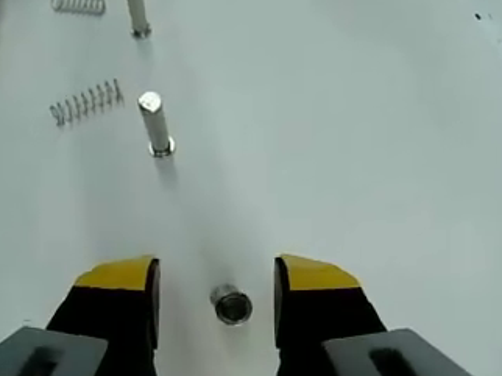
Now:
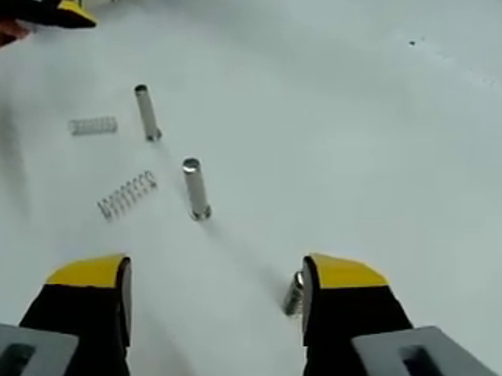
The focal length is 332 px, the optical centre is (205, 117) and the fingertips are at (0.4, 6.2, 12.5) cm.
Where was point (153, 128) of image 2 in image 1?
[142, 23]
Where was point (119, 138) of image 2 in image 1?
[103, 24]
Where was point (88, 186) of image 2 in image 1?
[53, 77]
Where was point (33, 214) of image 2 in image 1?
out of view
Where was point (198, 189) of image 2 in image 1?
[159, 127]
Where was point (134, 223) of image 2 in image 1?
[88, 139]
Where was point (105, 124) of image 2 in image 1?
[92, 4]
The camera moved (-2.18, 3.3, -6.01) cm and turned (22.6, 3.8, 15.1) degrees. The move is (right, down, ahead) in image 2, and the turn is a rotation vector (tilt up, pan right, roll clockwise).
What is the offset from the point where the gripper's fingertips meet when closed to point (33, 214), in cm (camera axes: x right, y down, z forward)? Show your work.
Match in image 1: out of view, so can't triangulate
Depth by eye: about 25.8 cm
Right of the camera: about -15.3 cm
Down from the camera: about 8.7 cm
Offset = (right, down, depth) - fingertips = (-15.3, 8.7, 25.8) - (0.4, 6.2, 12.5) = (-15.7, 2.5, 13.3) cm
If I closed now, would that point be between the fingertips? no
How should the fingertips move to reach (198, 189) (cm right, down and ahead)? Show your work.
Match in image 1: (159, 127)
Lens distortion: small
Without the rotation = (159, 127) rotated by (-22.6, -3.8, -15.1) degrees = (154, 283)
Parallax in y = 283 - 189 = 94 px
Pixels from centre = 283 - 117 = 166 px
Depth = (focal length * move down - pixels from centre * move ahead) / parallax = (332 * 3.3 - 166 * (-6.01)) / 94 = (1095.6 - (-997.66)) / 94 = 2093.26 / 94 = 22.3 cm
Right of the camera = (x - centre x) * depth / focal length = (198 - 205) * 22.3 / 332 = -0.5 cm
Down from the camera = (y - centre y) * depth / focal length = (189 - 117) * 22.3 / 332 = 4.8 cm
Offset = (right, down, depth) - fingertips = (-0.5, 4.8, 22.3) - (0.4, 6.2, 12.5) = (-0.9, -1.4, 9.8) cm
If I closed now, would that point be between the fingertips? no
